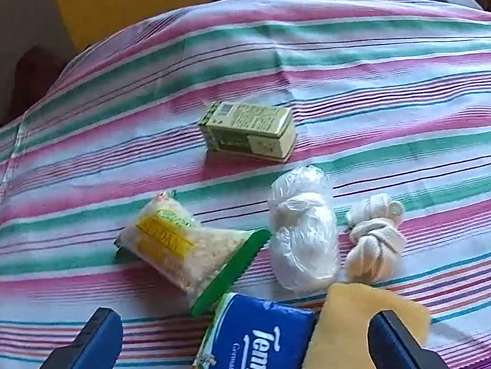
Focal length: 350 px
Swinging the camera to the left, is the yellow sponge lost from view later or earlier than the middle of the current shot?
earlier
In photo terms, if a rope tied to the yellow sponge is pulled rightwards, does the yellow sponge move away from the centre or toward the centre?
away from the centre
